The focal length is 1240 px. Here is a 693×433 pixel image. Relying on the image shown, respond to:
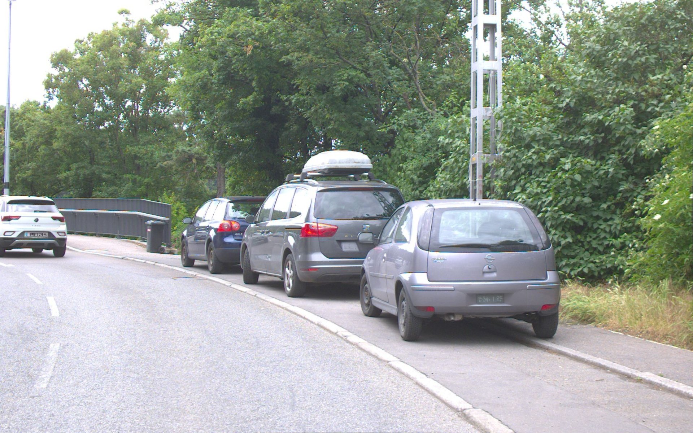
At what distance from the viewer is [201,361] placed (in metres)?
11.5

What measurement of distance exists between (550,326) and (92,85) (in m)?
40.2

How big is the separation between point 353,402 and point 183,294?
10.4 meters

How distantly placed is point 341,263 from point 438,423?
9.07 m

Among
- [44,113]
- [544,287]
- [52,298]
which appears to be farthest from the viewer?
[44,113]

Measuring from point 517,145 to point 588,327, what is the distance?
349 cm

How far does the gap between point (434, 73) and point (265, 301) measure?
7.69 m

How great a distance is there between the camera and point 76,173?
2014 inches

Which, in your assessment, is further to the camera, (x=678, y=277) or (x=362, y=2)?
(x=362, y=2)

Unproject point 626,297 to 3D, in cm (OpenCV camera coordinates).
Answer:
(317, 95, 1393)

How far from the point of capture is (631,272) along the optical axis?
586 inches

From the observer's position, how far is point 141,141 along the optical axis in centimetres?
5121

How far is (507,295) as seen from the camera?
479 inches

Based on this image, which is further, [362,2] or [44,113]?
[44,113]

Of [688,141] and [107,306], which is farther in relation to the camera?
[107,306]

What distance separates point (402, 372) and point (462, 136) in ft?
31.8

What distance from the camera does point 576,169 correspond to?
595 inches

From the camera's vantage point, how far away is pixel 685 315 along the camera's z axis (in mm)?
12277

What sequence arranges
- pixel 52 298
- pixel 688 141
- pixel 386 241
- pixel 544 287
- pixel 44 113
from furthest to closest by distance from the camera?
pixel 44 113
pixel 52 298
pixel 386 241
pixel 688 141
pixel 544 287

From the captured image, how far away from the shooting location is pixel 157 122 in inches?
2018

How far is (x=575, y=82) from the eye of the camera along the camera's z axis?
16.2 meters

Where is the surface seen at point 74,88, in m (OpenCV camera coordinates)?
(-11.00, -4.99, 50.47)

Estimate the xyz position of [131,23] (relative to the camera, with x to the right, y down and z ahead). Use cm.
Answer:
(-895, -788, 5200)
